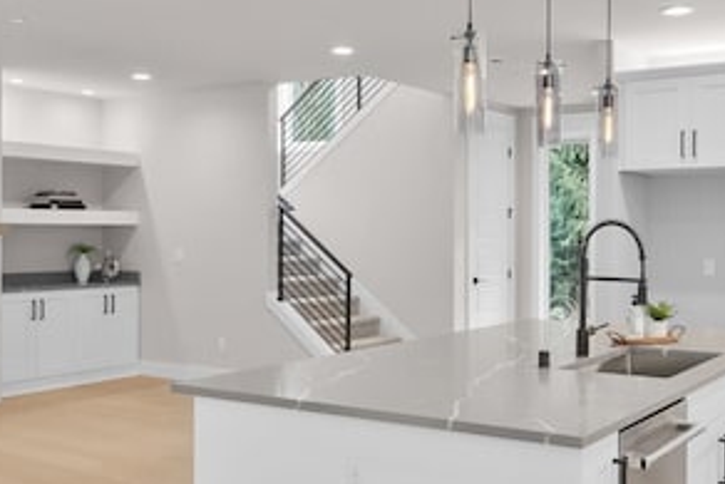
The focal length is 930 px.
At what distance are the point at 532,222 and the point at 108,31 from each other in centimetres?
452

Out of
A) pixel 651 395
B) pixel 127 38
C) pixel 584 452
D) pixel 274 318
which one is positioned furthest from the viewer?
pixel 274 318

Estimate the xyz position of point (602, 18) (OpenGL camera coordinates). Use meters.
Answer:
(1.46, 1.35, -5.58)

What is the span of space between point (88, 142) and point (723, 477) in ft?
25.5

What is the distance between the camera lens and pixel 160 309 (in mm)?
9152

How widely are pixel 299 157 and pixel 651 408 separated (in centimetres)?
796

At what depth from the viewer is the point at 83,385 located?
8.72m

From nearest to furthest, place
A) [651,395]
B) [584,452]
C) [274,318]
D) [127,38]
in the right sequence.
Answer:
1. [584,452]
2. [651,395]
3. [127,38]
4. [274,318]

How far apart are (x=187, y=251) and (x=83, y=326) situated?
1144 millimetres

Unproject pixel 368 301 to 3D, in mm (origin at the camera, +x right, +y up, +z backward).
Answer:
(78, -611, -9455)

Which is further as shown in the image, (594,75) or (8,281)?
(8,281)

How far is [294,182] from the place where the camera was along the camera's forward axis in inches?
397

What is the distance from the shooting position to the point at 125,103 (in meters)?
9.55

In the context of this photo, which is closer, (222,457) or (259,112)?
(222,457)

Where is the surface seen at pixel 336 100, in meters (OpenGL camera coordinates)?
(-0.26, 1.50, -10.12)

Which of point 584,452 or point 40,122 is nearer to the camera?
point 584,452

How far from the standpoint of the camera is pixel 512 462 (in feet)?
7.46

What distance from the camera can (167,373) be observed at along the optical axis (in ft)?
29.7

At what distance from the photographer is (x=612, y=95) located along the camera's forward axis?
388 centimetres

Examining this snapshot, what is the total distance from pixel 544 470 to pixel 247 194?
21.6 ft

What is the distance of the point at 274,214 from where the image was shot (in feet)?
27.7

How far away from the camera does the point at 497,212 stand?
9.02 metres

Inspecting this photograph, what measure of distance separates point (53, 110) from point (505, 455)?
806 cm
